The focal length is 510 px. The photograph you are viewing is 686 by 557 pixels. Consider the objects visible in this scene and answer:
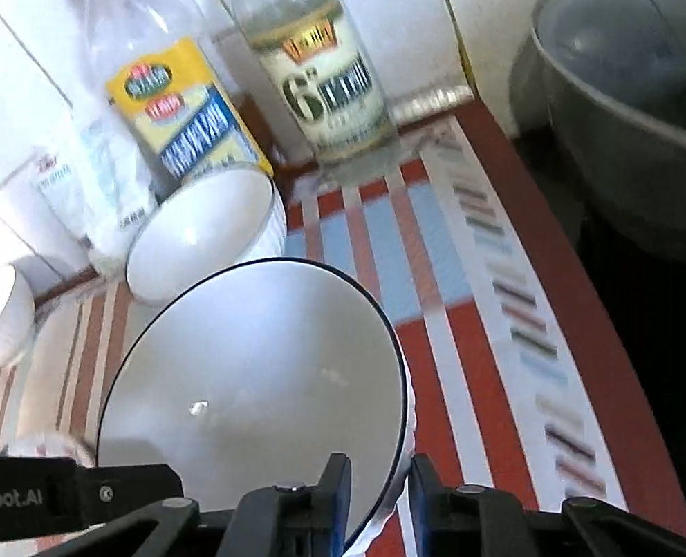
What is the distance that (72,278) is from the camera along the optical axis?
1.632 feet

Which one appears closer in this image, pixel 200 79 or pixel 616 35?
pixel 616 35

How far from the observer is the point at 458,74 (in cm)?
39.4

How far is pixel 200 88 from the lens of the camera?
0.317 m

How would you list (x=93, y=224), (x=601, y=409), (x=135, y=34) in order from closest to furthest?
(x=601, y=409) < (x=135, y=34) < (x=93, y=224)

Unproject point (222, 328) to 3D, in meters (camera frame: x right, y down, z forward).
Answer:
(-0.042, 0.017, 0.176)

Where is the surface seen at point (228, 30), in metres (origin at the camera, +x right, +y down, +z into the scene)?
(-0.087, -0.188, 0.350)

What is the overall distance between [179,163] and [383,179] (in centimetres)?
15.1

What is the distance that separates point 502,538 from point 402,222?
0.282m

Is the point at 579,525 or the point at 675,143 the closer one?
the point at 579,525

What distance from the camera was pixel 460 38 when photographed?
1.217 feet

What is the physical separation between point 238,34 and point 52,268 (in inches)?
12.56

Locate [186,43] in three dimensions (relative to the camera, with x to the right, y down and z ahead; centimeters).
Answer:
(-10.1, -15.4, 29.8)

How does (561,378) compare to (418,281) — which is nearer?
(561,378)

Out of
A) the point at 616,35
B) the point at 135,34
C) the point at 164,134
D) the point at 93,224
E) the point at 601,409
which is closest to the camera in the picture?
the point at 601,409

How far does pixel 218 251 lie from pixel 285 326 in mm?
208

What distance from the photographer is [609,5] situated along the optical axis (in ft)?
0.869

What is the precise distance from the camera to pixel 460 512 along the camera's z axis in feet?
0.297

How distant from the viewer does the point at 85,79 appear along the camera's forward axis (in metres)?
0.357

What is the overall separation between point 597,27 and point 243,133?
0.244 m

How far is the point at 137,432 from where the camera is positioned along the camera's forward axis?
0.165 metres

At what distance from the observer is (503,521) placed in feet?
0.252

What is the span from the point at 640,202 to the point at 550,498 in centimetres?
14.3
